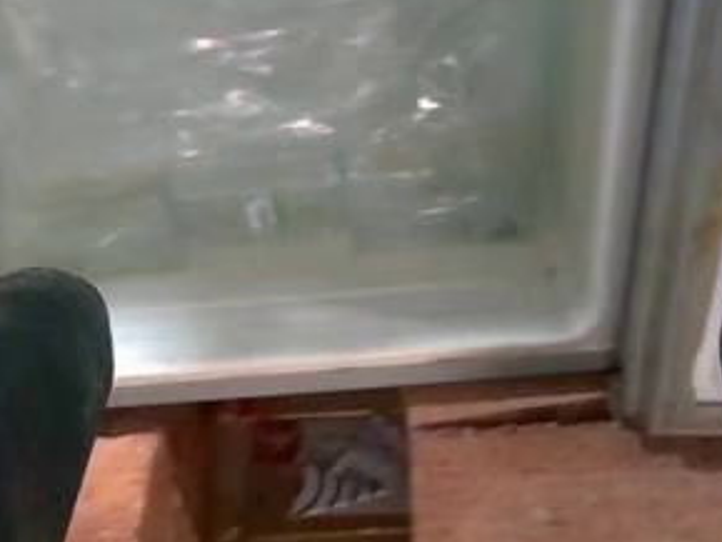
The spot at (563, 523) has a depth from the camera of 54.6 cm.
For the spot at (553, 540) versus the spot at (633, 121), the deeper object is the spot at (553, 540).
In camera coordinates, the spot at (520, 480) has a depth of 56.7 cm.
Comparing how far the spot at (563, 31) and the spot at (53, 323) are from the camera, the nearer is the spot at (53, 323).
